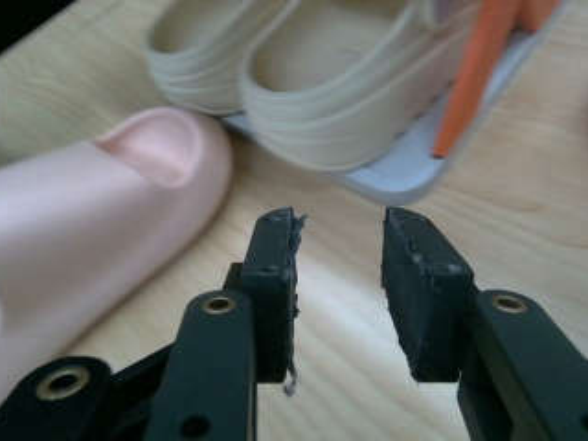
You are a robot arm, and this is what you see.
[request] How much distance separates the camera from the orange rack post at pixel [480, 63]? Use cm. A rough figure will do. Leave out the unit.
[reply] 18
[request] Find the distance between pixel [373, 311] and the camera. Use cm. A rough figure will do. Leave out the unit.
[reply] 18
[request] What depth would a depth sensor at the camera report for pixel [370, 239]? Use cm. A rough figure will do. Leave out the unit.
[reply] 20
[request] From the camera, how far is pixel [32, 131]? Use cm. A rough figure will do. Leave out the unit.
[reply] 36
[request] Relative to the camera, is pixel [587, 180] nearer than pixel [508, 59]? Reply YES or NO.
[reply] YES
[request] Range to pixel [533, 103]? Use cm. A rough figure will do. Leave out the unit.
[reply] 22
[request] Is pixel [337, 261] in excess of 9cm from the lens? Reply YES or NO.
[reply] YES
[request] Estimate how far pixel [508, 59] lies from the orange rack post at pixel [480, 63] in the physical scene. Use cm. A rough figure will do. Leave out the unit.
[reply] 6
